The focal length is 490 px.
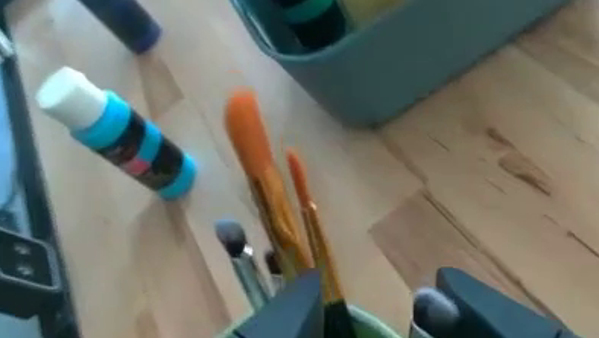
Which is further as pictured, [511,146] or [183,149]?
[183,149]

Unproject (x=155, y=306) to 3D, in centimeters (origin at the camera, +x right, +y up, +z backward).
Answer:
(-8.5, -8.2, -29.8)

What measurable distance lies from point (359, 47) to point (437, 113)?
7.7 centimetres

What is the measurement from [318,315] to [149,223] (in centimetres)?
27.0

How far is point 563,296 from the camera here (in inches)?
7.98

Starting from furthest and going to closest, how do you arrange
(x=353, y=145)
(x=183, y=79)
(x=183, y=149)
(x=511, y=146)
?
(x=183, y=79)
(x=183, y=149)
(x=353, y=145)
(x=511, y=146)

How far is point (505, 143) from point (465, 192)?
0.034 m

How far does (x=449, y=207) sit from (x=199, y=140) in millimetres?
186

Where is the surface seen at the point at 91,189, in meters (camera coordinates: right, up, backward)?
(-0.153, -0.016, -0.380)

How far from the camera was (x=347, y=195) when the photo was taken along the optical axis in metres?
0.278

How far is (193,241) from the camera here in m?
0.311

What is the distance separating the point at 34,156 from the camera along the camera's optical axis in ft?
1.434

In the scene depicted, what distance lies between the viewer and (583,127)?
23.7 cm

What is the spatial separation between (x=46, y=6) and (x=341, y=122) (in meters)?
0.438

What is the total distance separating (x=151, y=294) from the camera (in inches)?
11.96

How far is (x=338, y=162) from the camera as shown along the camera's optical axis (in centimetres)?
29.3

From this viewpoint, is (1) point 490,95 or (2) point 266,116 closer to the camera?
(1) point 490,95

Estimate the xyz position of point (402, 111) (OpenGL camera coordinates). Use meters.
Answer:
(0.061, 0.034, -0.290)

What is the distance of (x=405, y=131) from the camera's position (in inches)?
11.13

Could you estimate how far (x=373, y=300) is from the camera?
0.787 feet

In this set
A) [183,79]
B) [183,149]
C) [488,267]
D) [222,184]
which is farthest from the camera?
[183,79]

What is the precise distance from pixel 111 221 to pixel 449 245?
23.5cm
